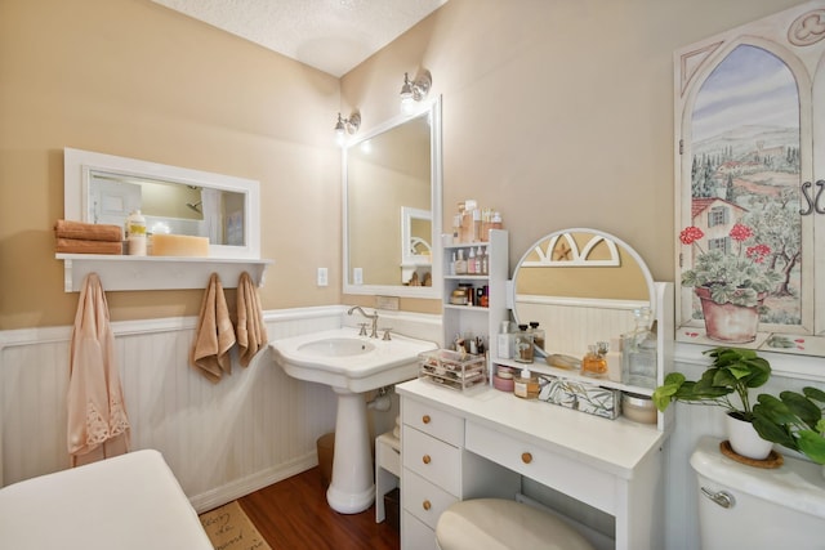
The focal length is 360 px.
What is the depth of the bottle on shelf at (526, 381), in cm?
142.2
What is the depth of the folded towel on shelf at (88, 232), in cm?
157.2
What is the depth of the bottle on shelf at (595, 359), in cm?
134.6
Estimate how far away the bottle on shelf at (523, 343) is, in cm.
151.6
